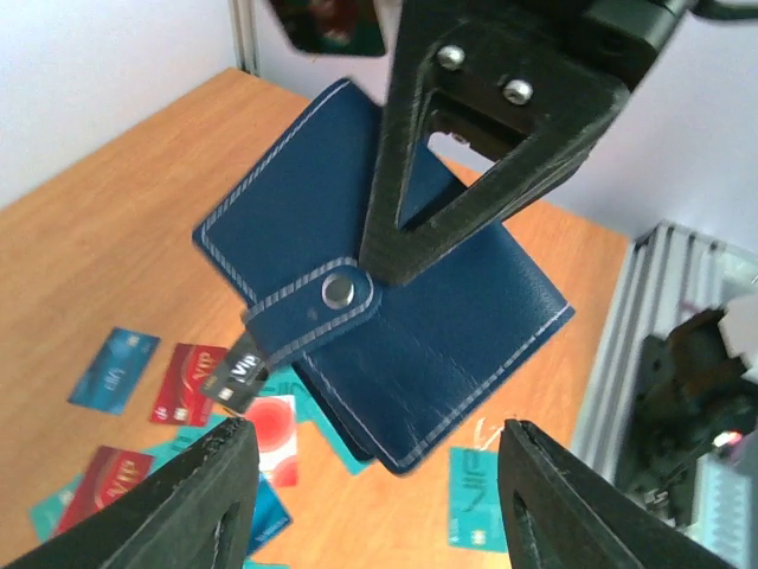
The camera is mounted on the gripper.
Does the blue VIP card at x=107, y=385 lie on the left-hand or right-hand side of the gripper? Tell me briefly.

I'd say left.

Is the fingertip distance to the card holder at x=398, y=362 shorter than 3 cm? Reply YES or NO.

NO

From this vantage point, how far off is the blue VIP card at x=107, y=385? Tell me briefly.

Looks like 44.4 cm.

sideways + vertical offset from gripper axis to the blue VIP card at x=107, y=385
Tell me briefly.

The gripper should go 26.4 cm left and 21.3 cm down.

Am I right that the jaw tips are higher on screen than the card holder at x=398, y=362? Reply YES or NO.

NO.

